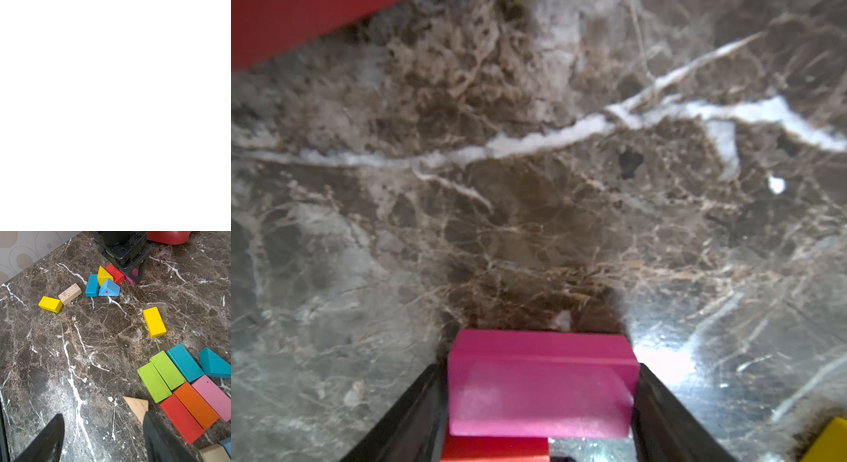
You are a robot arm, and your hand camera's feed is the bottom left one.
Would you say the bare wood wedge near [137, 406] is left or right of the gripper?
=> right
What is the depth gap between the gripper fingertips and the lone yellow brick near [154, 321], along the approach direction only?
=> 19.7 cm
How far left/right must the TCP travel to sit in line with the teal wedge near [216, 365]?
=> 17.3 cm to the right
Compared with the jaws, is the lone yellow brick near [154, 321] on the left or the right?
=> right
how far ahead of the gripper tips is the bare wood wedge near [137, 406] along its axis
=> 8.1 cm
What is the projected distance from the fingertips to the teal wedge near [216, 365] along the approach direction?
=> 10.6 cm
